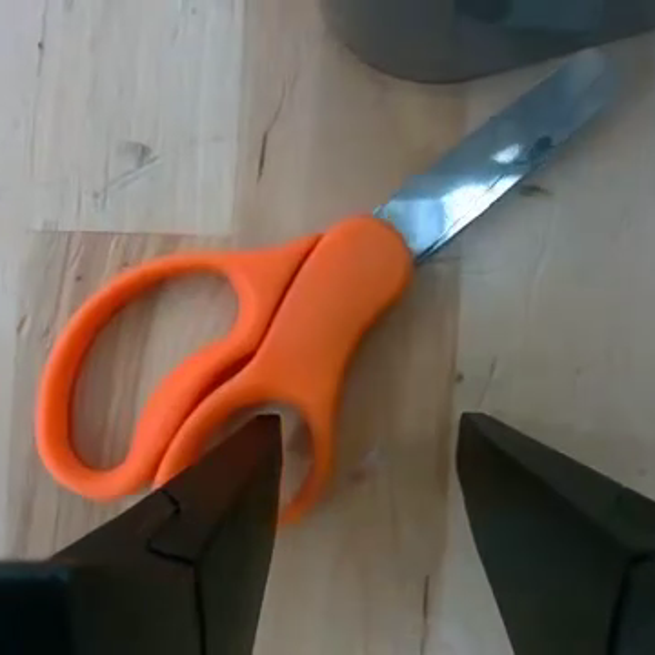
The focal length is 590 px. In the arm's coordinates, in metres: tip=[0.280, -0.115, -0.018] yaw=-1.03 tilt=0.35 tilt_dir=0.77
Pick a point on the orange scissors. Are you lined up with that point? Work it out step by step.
Orange scissors: at (317, 284)
Where the gripper would land: (374, 436)
Offset right in the image ≈ -0.010 m
Offset up in the image ≈ 0.028 m
Image right, in the arm's axes = (cos(yaw), sin(yaw)) = (cos(-1.03), sin(-1.03)) = (0.515, -0.857)
Image up, in the arm's axes = (-sin(yaw), cos(yaw)) = (0.857, 0.515)
Move = offset right * image right + offset up * image up = -0.010 * (0.515, -0.857) + 0.028 * (0.857, 0.515) = (0.019, 0.023) m
New position = tip + move = (0.280, -0.115) + (0.019, 0.023) = (0.299, -0.092) m
Length of the move = sqrt(0.019^2 + 0.023^2) = 0.030 m
Lined up (within 0.02 m)? 0.030 >= 0.02, so no
